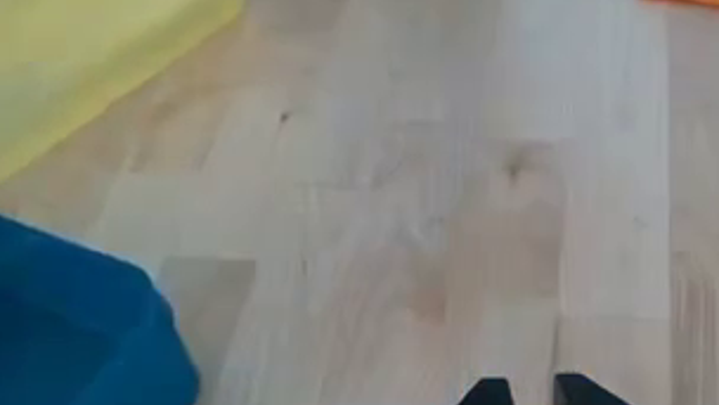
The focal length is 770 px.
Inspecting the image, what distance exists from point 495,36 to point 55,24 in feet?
0.754

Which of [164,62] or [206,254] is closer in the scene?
[206,254]

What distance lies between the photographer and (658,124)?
362 millimetres

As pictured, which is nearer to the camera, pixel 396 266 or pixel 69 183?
pixel 396 266

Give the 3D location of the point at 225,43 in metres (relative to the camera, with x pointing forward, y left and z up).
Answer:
(0.473, 0.077, 0.092)

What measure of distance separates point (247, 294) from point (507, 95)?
16.5cm

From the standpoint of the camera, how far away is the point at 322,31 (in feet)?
1.511

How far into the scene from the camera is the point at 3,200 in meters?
0.430

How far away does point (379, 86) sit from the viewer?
0.421m

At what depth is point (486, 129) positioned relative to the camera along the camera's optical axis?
0.385 metres

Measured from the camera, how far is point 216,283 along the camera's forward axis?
1.190 feet

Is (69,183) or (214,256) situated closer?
(214,256)

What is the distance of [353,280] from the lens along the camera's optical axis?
0.346 metres

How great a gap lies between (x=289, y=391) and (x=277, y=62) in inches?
8.12

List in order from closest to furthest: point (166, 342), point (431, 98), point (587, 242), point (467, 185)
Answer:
point (166, 342), point (587, 242), point (467, 185), point (431, 98)

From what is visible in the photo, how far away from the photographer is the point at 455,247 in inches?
13.55

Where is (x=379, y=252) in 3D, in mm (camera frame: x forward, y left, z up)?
(353, -10, -23)

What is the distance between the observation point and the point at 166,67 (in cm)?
47.2

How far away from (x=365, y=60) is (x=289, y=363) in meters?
0.186

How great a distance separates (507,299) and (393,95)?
0.464ft

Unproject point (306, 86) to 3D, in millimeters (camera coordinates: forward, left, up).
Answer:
(434, 28, 63)

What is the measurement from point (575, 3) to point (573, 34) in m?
0.025

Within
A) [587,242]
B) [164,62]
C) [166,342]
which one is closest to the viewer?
[166,342]
